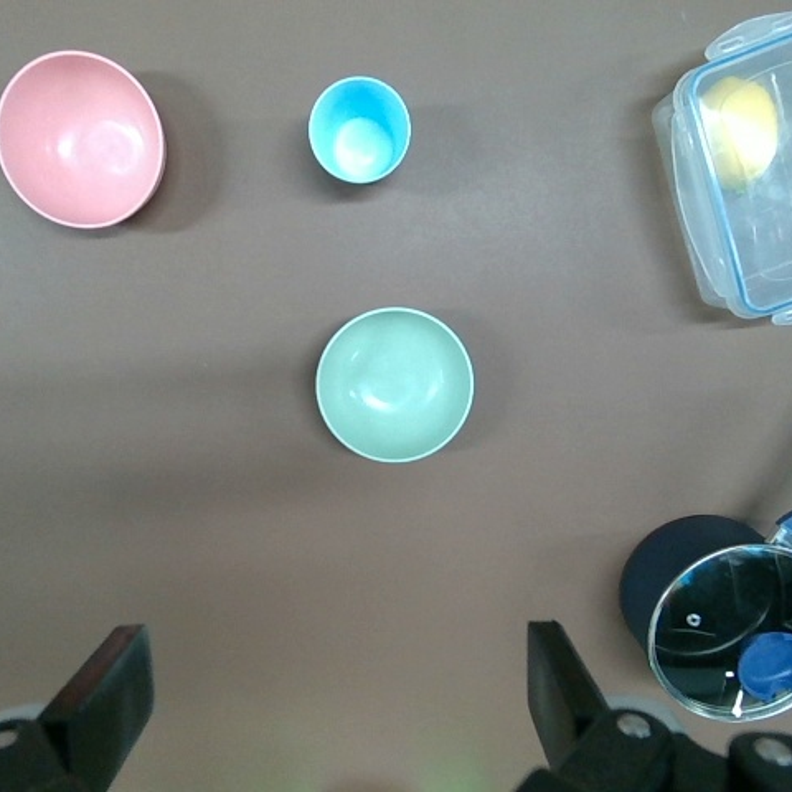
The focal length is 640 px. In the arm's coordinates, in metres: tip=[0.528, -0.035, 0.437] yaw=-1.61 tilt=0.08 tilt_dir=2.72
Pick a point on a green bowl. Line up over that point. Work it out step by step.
Green bowl: at (396, 378)
Going straight down, the gripper lands at: (380, 376)
Offset right in the image ~ 0.015 m
Offset up in the image ~ -0.002 m
Image right, in the arm's axes = (cos(yaw), sin(yaw)) = (cos(-1.61), sin(-1.61)) = (-0.039, -0.999)
Image up, in the arm's axes = (-sin(yaw), cos(yaw)) = (0.999, -0.039)
Move = offset right * image right + offset up * image up = 0.015 * (-0.039, -0.999) + (-0.002) * (0.999, -0.039) = (-0.003, -0.015) m
Goal = tip + move = (0.528, -0.035) + (-0.003, -0.015) = (0.525, -0.050) m
Length of the move = sqrt((-0.003)**2 + (-0.015)**2) = 0.015 m
Lined up before moving (within 0.02 m)? 0.015 < 0.02, so yes
